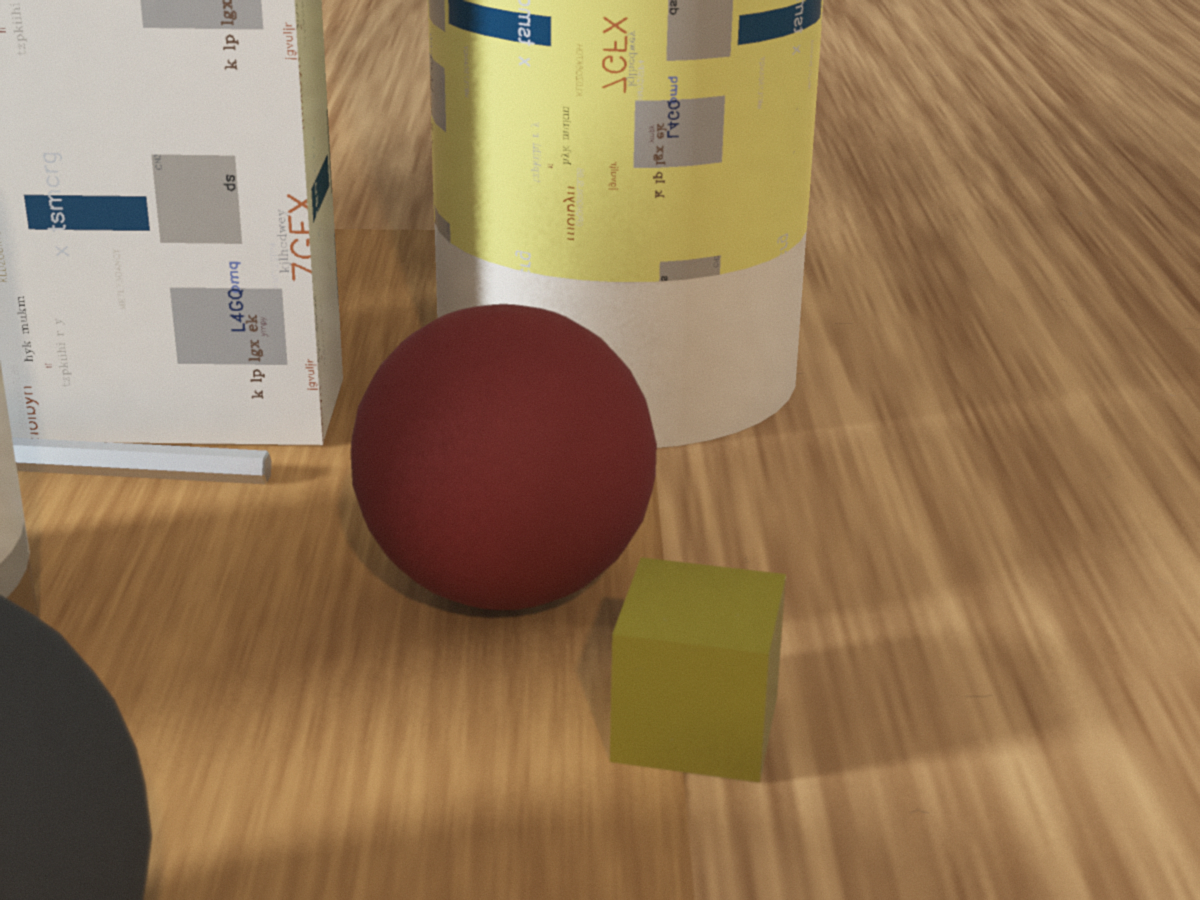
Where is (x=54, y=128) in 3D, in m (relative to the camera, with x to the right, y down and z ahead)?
(-0.112, -0.066, 0.356)

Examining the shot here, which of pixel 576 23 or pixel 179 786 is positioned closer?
pixel 179 786

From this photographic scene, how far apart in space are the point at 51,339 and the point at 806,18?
17.6 cm

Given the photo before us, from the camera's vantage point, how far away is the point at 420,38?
734mm

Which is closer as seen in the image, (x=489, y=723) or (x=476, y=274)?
(x=489, y=723)

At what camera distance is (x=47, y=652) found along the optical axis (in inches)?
8.19

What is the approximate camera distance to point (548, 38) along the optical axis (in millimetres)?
353

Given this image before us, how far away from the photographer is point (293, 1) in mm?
345

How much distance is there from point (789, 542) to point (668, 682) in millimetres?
83

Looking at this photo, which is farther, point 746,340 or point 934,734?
point 746,340

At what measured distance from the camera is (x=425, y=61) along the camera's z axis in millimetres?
700

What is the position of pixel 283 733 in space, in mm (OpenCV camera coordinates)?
(-53, 48, 294)

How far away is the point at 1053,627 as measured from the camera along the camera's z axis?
32.8cm

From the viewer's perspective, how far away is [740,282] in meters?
0.38

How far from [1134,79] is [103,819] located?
23.24 inches

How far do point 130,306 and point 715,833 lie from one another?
181 millimetres

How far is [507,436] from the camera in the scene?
0.30 meters
